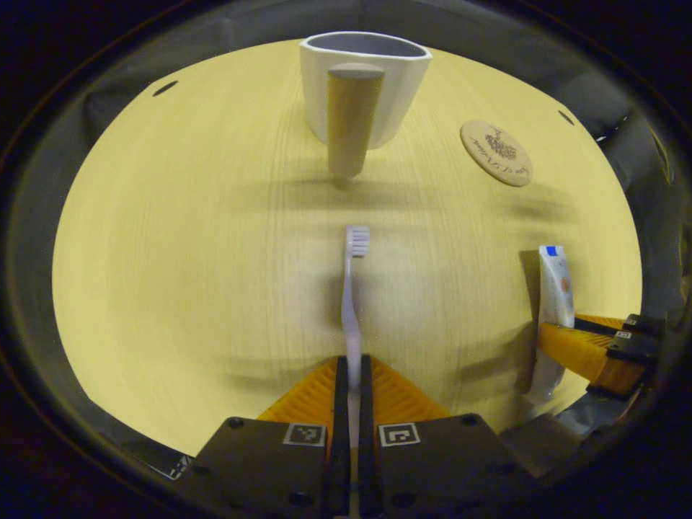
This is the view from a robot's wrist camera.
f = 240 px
Tell me the distance from the viewpoint to the point at (192, 313). (in metres) Answer in JSON. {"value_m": 0.135}
Could you work out the distance between the point at (328, 200) and the point at (223, 242), in metres? Answer in JSON. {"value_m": 0.081}
How far is the point at (355, 205) from the point at (478, 254), in metres? Answer in JSON. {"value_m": 0.100}
Could you check which is nearer to the camera, the point at (396, 378) or the point at (425, 169)? Answer in JSON. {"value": "point at (396, 378)"}
Let me know the depth of the point at (478, 254). (in metres) Answer in JSON. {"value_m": 0.152}
Depth reading at the point at (355, 205), in metres? Answer in JSON. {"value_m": 0.153}
